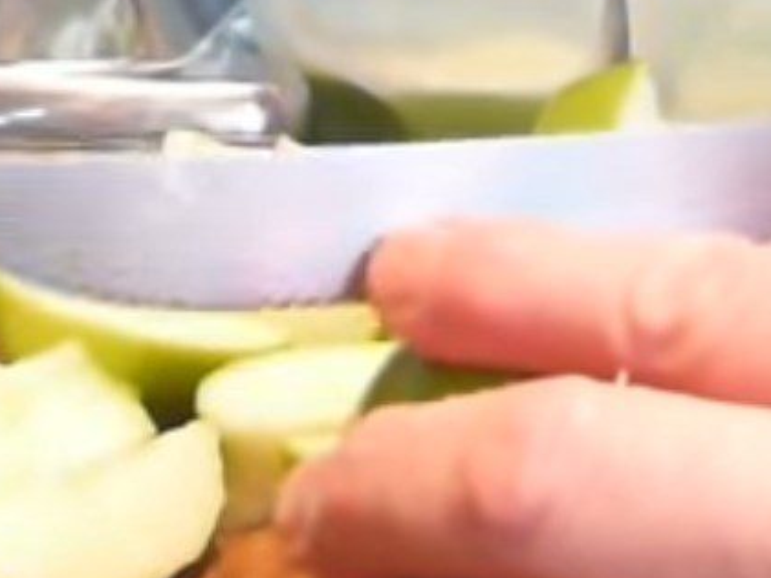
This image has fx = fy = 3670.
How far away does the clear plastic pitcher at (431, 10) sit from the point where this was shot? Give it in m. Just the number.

0.992

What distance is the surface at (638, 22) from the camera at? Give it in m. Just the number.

0.998

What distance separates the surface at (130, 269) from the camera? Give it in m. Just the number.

0.743

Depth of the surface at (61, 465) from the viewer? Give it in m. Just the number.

0.790

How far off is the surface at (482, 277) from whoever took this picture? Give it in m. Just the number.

0.665

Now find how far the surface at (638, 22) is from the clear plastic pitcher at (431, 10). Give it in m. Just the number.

0.057

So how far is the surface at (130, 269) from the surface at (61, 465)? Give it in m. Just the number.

0.067

